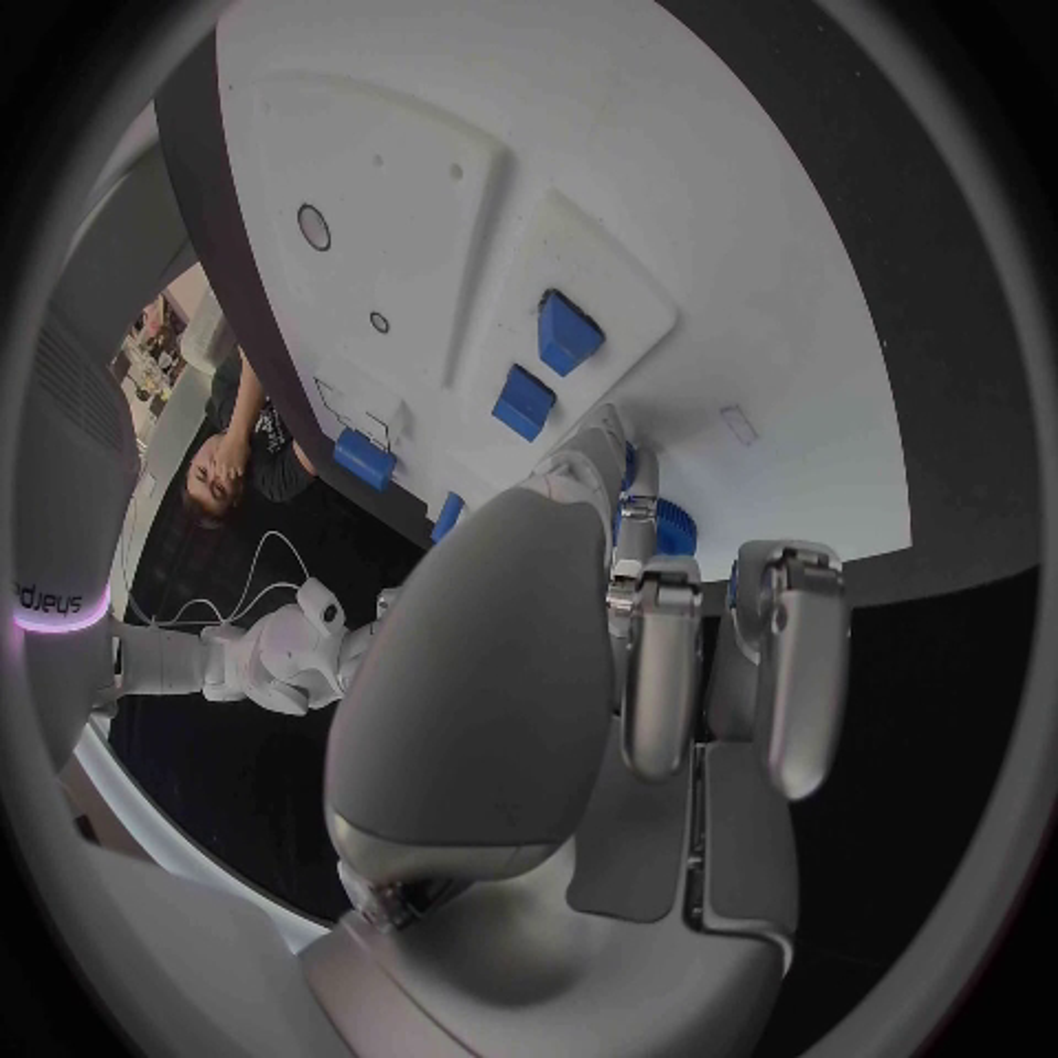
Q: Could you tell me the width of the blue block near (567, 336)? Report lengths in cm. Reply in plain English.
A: Maybe 1.8 cm.
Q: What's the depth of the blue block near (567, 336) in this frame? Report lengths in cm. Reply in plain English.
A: It's roughly 8.5 cm from the lens.
